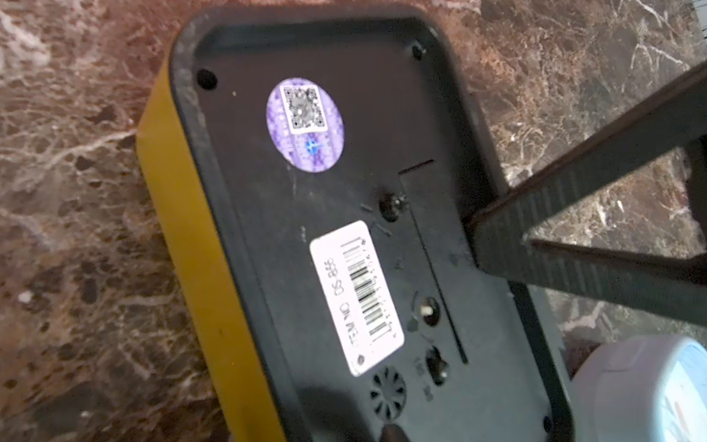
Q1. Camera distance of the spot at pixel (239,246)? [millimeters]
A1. 83 millimeters

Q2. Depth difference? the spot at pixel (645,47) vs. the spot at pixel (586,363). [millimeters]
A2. 175 millimeters

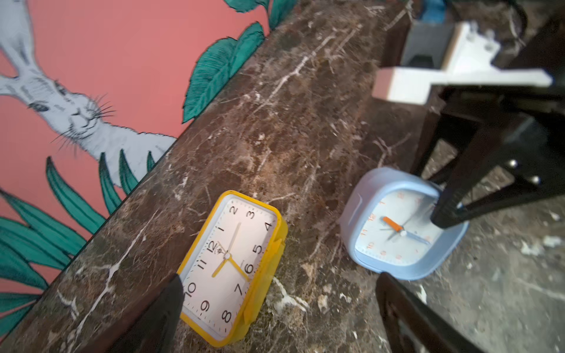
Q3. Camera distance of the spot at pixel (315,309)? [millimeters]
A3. 225 millimeters

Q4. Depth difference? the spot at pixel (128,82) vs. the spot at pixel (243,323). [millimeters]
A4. 142 millimeters

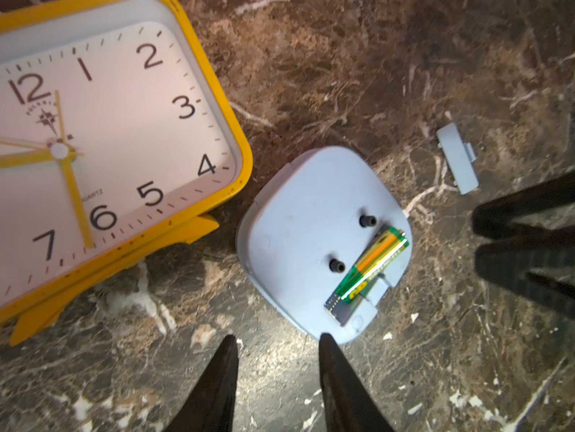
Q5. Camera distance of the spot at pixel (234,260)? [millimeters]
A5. 154 millimeters

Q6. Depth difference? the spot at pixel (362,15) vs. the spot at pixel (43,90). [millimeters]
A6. 91 millimeters

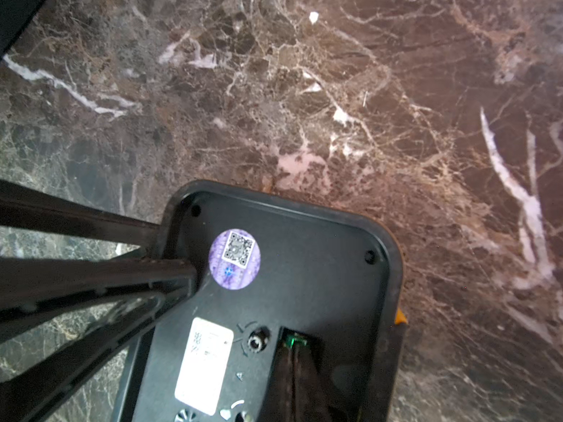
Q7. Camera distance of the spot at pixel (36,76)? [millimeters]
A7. 196 millimeters

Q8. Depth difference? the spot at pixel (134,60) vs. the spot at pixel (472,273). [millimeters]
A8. 65 millimeters

